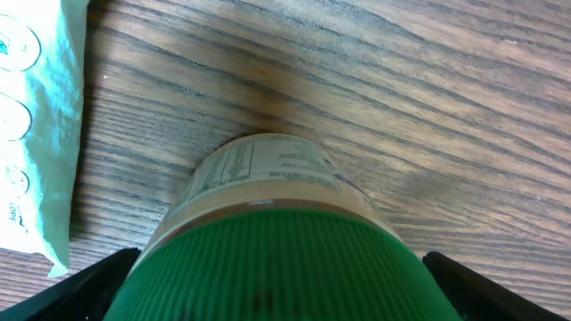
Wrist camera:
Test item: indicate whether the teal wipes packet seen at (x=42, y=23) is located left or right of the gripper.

Left

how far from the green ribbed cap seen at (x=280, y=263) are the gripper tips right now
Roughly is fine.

5cm

